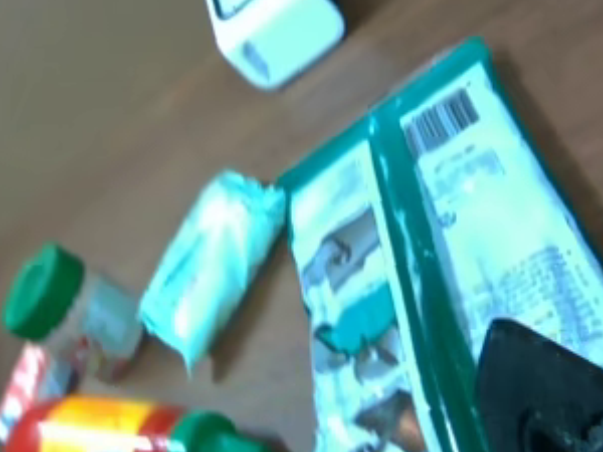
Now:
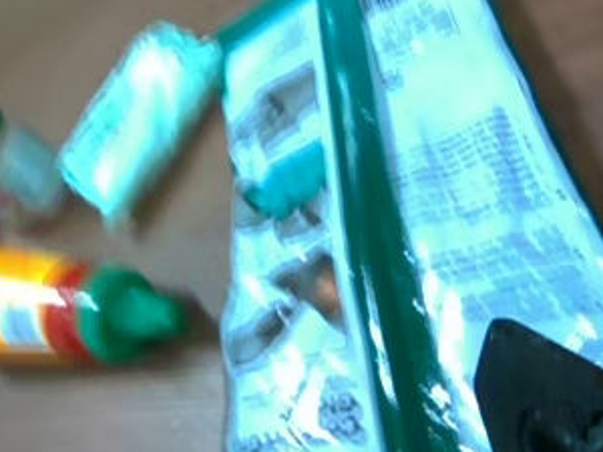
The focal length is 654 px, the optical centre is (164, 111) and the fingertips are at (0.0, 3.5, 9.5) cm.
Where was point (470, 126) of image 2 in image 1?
[524, 259]
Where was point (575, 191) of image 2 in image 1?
out of view
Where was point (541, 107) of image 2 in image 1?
[589, 239]
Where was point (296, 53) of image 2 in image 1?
[355, 194]
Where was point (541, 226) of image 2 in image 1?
out of view
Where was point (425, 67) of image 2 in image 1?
[476, 205]
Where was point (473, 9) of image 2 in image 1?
[514, 149]
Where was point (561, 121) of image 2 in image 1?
out of view
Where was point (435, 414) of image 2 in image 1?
out of view
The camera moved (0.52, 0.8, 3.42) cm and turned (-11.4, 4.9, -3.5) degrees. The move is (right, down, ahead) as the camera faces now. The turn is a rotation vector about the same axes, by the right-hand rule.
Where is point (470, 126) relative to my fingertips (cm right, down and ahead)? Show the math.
Match in image 1: (524, 259)
Lens distortion: small
Without the rotation = (524, 259) rotated by (11.4, -4.9, 3.5) degrees = (441, 142)
Disparity in x = 441 − 470 = -29 px
Pixels from centre = 441 − 164 = 277 px
Depth = (focal length × move right − pixels from centre × move ahead) ÷ disparity = (654 × 0.52 − 277 × 3.42) ÷ (-29) = (340.08 − 947.34) ÷ (-29) = -607.26 ÷ (-29) = 20.9 cm
Right of the camera = (x − centre x) × depth ÷ focal length = (470 − 164) × 20.9 ÷ 654 = 9.8 cm
Down from the camera = (y − centre y) × depth ÷ focal length = (126 − 111) × 20.9 ÷ 654 = 0.5 cm
Offset = (right, down, depth) − fingertips = (9.8, 0.5, 20.9) − (0.0, 3.5, 9.5) = (9.8, -3.0, 11.4) cm
Between the fingers? no
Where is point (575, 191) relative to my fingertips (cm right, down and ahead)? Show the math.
Match in image 1: out of view, so can't triangulate
Depth by eye ≈ 18.7 cm
Right of the camera = (x − centre x) × depth ÷ focal length = (575 − 164) × 18.7 ÷ 654 = 11.8 cm
Down from the camera = (y − centre y) × depth ÷ focal length = (191 − 111) × 18.7 ÷ 654 = 2.3 cm
Offset = (right, down, depth) − fingertips = (11.8, 2.3, 18.7) − (0.0, 3.5, 9.5) = (11.8, -1.2, 9.2) cm
Between the fingers? no
